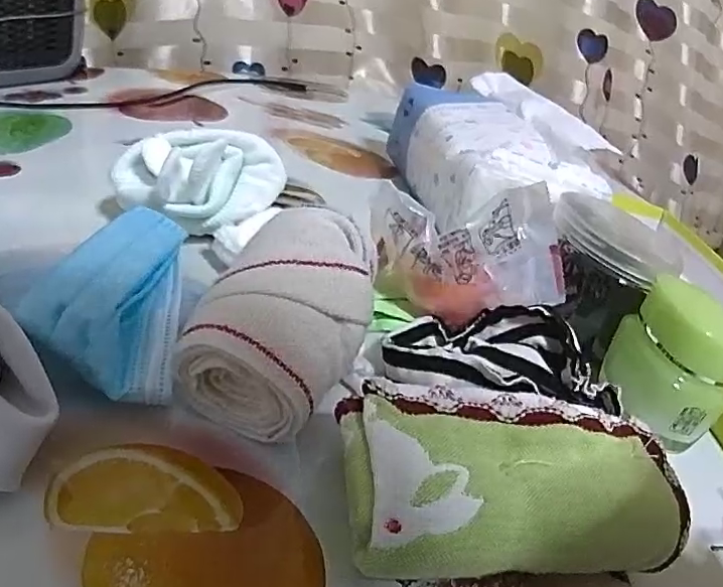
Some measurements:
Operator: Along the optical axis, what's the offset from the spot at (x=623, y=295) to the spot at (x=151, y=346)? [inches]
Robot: -3.5 inches
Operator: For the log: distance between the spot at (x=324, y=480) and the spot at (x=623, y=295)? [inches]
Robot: 6.7 inches
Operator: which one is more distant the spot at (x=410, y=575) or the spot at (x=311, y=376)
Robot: the spot at (x=311, y=376)
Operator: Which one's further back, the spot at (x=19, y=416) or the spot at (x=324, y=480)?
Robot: the spot at (x=324, y=480)
